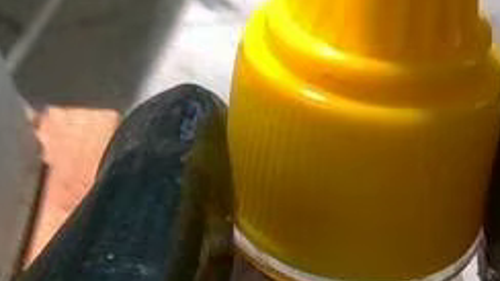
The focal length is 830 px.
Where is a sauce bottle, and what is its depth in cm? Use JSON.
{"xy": [367, 74], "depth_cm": 7.2}
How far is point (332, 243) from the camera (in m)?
0.081
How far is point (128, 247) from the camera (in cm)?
6.4
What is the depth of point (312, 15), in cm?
7.4
